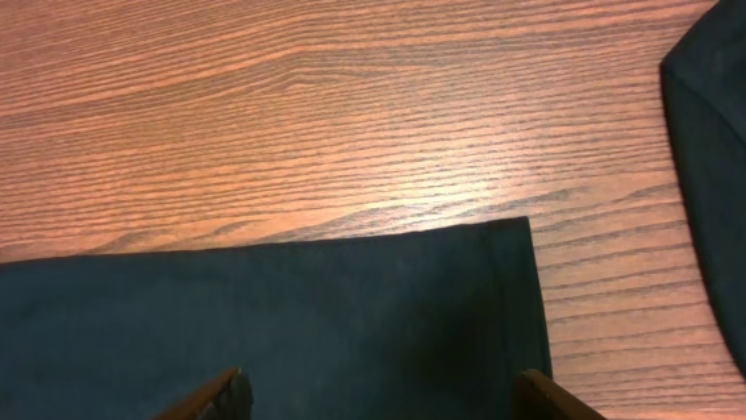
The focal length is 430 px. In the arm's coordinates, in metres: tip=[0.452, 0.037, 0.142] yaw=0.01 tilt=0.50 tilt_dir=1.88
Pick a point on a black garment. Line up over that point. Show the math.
Black garment: at (732, 70)
Spot straight below the gripper: (421, 310)
Offset right in the picture ≈ 0.153 m
Offset up in the picture ≈ 0.123 m
Picture right, in the arm's axes = (cos(yaw), sin(yaw)) = (cos(0.01), sin(0.01)) = (1.000, 0.010)
Picture up, in the arm's axes = (-sin(yaw), cos(yaw)) = (-0.010, 1.000)
Move = offset right × picture right + offset up × picture up = 0.153 × (1.000, 0.010) + 0.123 × (-0.010, 1.000) = (0.152, 0.125) m
Target = tip + move = (0.452, 0.037) + (0.152, 0.125) = (0.604, 0.162) m
Length of the move = √(0.152² + 0.125²) = 0.197 m
Lined up before the move (within 0.02 m)? 0.197 ≥ 0.02, so no
